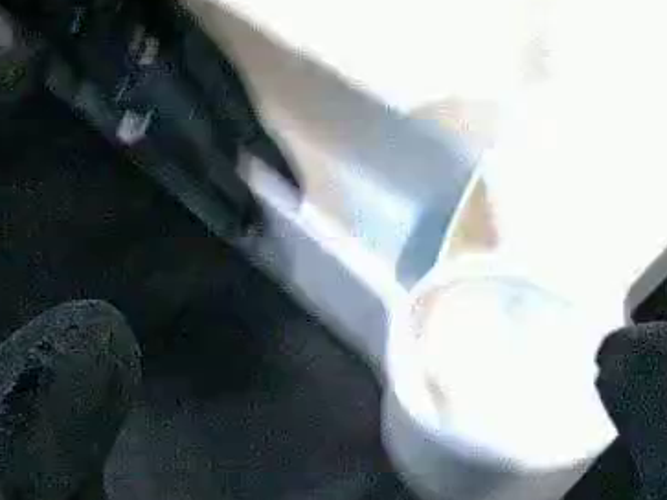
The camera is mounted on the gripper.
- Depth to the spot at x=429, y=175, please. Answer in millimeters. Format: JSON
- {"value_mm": 204}
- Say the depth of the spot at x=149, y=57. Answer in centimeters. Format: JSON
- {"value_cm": 17.8}
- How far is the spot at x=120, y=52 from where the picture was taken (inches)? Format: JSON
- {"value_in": 7.0}
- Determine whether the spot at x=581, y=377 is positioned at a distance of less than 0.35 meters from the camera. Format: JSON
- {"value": true}
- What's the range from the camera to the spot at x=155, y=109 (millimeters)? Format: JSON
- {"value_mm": 177}
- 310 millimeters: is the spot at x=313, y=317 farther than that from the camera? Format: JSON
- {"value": false}
